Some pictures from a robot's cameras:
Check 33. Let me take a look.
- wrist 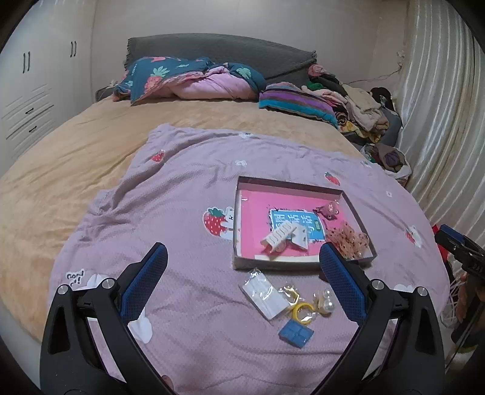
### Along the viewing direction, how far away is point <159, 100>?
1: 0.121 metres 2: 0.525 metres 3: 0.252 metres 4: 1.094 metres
4: 1.094 metres

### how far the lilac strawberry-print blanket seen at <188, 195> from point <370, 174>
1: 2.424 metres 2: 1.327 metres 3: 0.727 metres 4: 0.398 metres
3: 0.727 metres

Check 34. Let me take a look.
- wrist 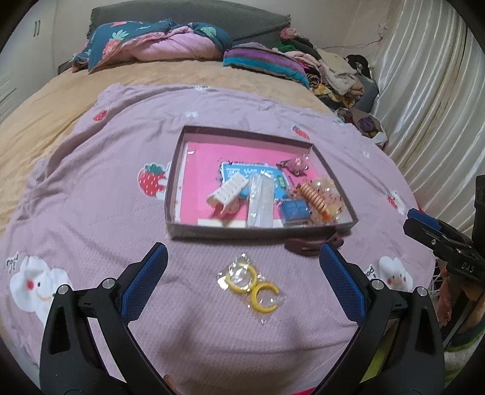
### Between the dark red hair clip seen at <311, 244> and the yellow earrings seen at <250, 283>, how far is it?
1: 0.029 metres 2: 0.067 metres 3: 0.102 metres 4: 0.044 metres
3: 0.102 metres

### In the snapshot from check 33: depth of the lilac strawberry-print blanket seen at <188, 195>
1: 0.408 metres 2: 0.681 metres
1: 0.408 metres

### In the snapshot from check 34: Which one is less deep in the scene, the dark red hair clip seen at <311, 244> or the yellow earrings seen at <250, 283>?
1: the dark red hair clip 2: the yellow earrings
2: the yellow earrings

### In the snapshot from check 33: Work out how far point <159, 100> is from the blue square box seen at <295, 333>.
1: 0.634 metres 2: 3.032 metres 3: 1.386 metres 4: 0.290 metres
3: 1.386 metres

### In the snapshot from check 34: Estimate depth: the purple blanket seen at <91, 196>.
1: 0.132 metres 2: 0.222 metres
2: 0.222 metres

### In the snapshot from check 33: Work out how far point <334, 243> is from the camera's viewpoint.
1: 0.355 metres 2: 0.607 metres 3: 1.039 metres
1: 0.355 metres

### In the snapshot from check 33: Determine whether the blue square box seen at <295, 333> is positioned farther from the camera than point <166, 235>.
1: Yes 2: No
2: No

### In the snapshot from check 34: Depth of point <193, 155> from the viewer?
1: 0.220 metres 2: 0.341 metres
2: 0.341 metres

